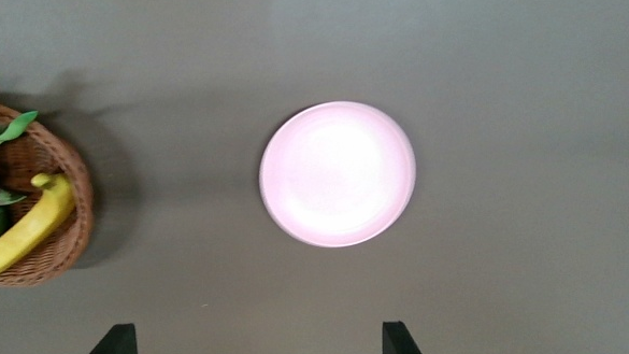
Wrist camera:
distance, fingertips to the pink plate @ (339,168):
402 mm
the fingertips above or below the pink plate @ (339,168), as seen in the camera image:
below
